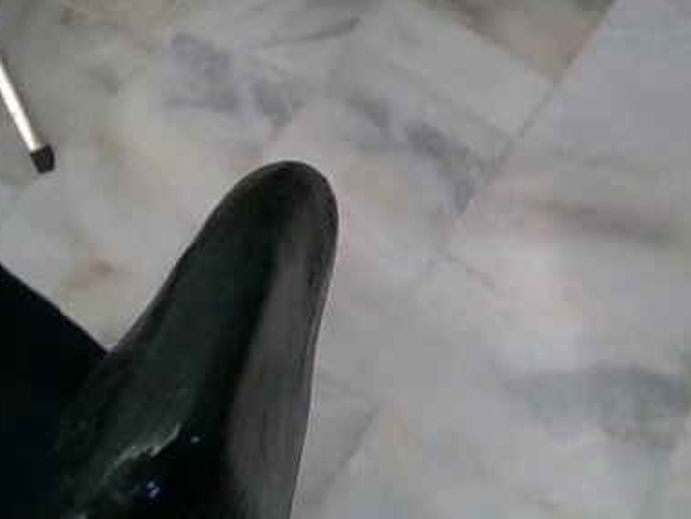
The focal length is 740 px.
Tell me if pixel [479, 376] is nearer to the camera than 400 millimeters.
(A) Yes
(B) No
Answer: B
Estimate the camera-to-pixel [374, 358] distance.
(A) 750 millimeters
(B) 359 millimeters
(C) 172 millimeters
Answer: A
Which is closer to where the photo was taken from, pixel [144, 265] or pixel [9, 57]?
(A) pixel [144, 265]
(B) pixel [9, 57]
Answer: A
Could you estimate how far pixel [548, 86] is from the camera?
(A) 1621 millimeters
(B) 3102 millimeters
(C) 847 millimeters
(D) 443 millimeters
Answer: C
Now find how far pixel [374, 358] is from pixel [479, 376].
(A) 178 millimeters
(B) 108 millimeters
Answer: B
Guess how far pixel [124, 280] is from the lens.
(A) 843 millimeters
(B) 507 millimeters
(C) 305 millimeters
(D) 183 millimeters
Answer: A
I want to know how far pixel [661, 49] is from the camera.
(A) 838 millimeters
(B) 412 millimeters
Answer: A
